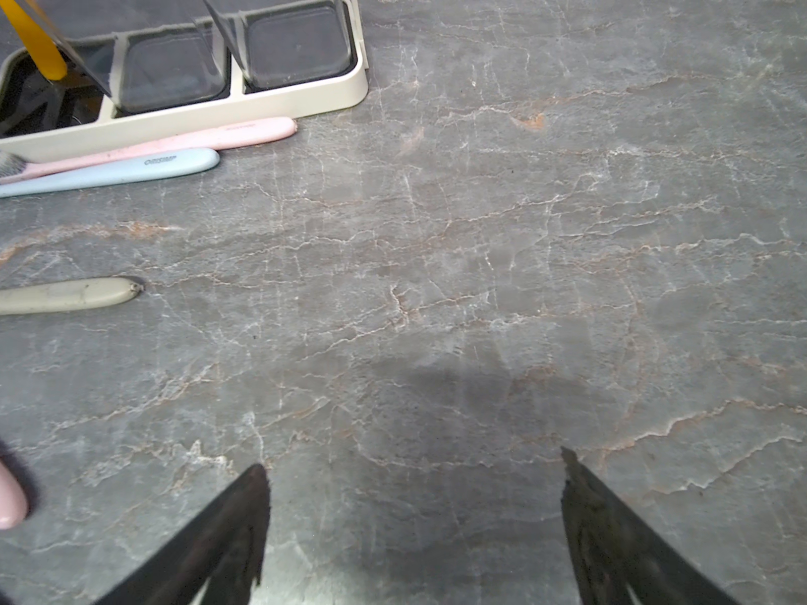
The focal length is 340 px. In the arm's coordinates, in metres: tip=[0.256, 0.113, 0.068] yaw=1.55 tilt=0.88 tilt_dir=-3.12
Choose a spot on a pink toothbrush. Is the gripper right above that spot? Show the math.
Pink toothbrush: pixel (220, 133)
Where the gripper would land: (420, 476)
Error right in the image ≈ -0.123 m
Error up in the image ≈ 0.174 m
Image right, in the arm's axes = (cos(yaw), sin(yaw)) = (cos(1.55), sin(1.55)) = (0.021, 1.000)
Image up, in the arm's axes = (-sin(yaw), cos(yaw)) = (-1.000, 0.021)
Move = error right * image right + error up * image up = -0.123 * (0.021, 1.000) + 0.174 * (-1.000, 0.021) = (-0.177, -0.119) m
New position = tip + move = (0.256, 0.113) + (-0.177, -0.119) = (0.079, -0.006) m
Distance to move = sqrt((-0.177)^2 + (-0.119)^2) = 0.213 m
Lined up (within 0.02 m)? 0.213 >= 0.02, so no
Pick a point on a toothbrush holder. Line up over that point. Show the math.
Toothbrush holder: pixel (324, 94)
Where the gripper would land: (420, 476)
Error right in the image ≈ -0.059 m
Error up in the image ≈ 0.199 m
Image right, in the arm's axes = (cos(yaw), sin(yaw)) = (cos(1.55), sin(1.55)) = (0.021, 1.000)
Image up, in the arm's axes = (-sin(yaw), cos(yaw)) = (-1.000, 0.021)
Move = error right * image right + error up * image up = -0.059 * (0.021, 1.000) + 0.199 * (-1.000, 0.021) = (-0.200, -0.055) m
New position = tip + move = (0.256, 0.113) + (-0.200, -0.055) = (0.056, 0.058) m
Distance to move = sqrt((-0.200)^2 + (-0.055)^2) = 0.207 m
Lined up before moving (within 0.02 m)? 0.207 >= 0.02, so no
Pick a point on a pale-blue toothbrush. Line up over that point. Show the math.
Pale-blue toothbrush: pixel (83, 175)
Where the gripper would land: (420, 476)
Error right in the image ≈ -0.200 m
Error up in the image ≈ 0.147 m
Image right, in the arm's axes = (cos(yaw), sin(yaw)) = (cos(1.55), sin(1.55)) = (0.021, 1.000)
Image up, in the arm's axes = (-sin(yaw), cos(yaw)) = (-1.000, 0.021)
Move = error right * image right + error up * image up = -0.200 * (0.021, 1.000) + 0.147 * (-1.000, 0.021) = (-0.151, -0.197) m
New position = tip + move = (0.256, 0.113) + (-0.151, -0.197) = (0.105, -0.084) m
Distance to move = sqrt((-0.151)^2 + (-0.197)^2) = 0.248 m
Lined up before moving (within 0.02 m)? 0.248 >= 0.02, so no
